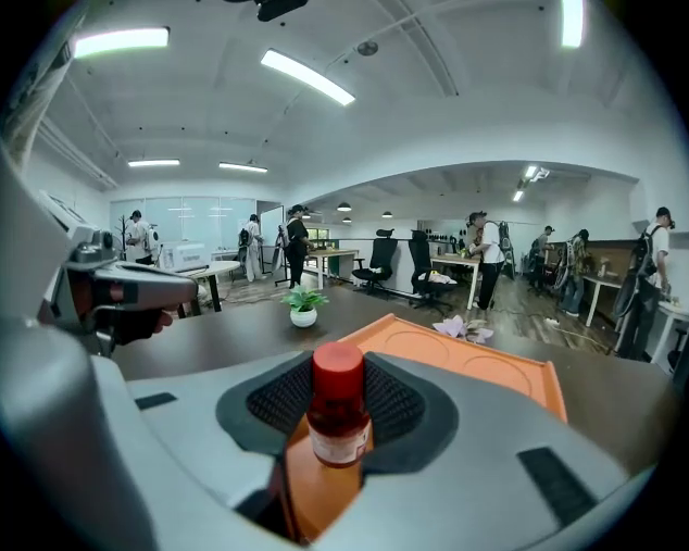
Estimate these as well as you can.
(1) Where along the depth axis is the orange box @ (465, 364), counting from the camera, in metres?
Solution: approximately 0.158 m
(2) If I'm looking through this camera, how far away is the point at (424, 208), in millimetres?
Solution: approximately 4908 mm
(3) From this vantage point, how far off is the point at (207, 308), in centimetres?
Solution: approximately 199.2 cm
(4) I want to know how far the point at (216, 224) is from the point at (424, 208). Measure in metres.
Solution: approximately 6.483 m
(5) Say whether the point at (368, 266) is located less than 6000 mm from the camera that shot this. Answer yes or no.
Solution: yes
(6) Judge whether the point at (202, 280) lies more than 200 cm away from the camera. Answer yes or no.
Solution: yes
